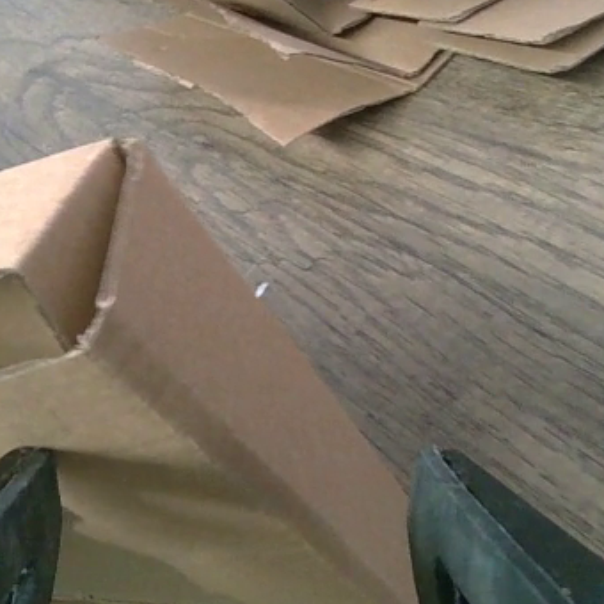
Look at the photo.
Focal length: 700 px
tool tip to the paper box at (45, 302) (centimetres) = 3.8
